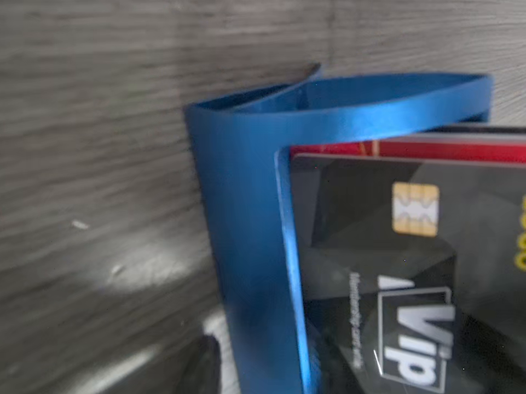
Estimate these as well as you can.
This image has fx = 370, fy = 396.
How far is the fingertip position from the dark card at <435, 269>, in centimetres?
5.0

